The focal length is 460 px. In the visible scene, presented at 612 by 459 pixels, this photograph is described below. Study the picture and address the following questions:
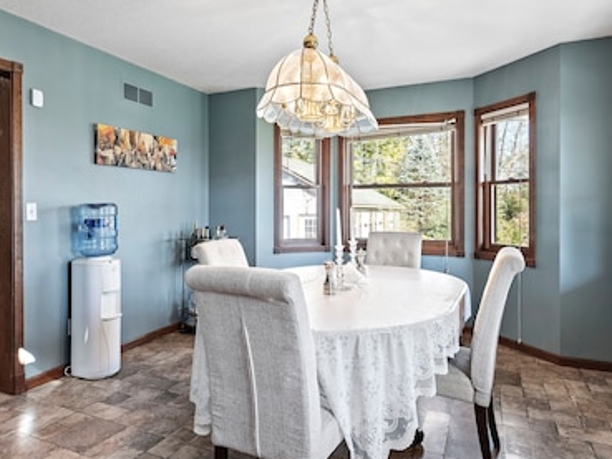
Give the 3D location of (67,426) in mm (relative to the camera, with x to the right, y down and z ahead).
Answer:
(-1344, 1101, 2556)

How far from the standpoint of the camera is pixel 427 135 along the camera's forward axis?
472 centimetres

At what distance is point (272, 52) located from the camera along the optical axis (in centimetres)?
361

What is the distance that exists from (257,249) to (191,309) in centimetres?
87

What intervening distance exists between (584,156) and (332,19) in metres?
2.15

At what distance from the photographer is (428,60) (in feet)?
12.8

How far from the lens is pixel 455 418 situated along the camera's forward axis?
2787 mm

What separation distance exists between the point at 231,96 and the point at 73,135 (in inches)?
73.0

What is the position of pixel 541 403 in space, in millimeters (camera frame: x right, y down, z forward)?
(1445, 1070, 2969)

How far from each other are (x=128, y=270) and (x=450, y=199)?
310cm

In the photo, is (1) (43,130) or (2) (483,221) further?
(2) (483,221)

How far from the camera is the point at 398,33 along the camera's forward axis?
3.28 m

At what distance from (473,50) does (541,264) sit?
70.7 inches

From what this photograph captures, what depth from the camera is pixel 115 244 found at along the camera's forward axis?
11.8ft

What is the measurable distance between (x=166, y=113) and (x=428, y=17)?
2513mm

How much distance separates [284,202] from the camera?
4927 millimetres

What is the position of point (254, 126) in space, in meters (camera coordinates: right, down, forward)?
(-0.54, -1.06, 4.64)

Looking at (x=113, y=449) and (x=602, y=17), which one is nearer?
(x=113, y=449)

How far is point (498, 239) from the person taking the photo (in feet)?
14.2

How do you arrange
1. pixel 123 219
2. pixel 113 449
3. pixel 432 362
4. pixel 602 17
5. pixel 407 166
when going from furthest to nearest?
pixel 407 166 > pixel 123 219 > pixel 602 17 > pixel 113 449 > pixel 432 362

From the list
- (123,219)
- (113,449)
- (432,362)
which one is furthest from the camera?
(123,219)

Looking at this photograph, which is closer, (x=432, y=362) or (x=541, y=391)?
(x=432, y=362)

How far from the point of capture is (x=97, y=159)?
11.5 feet
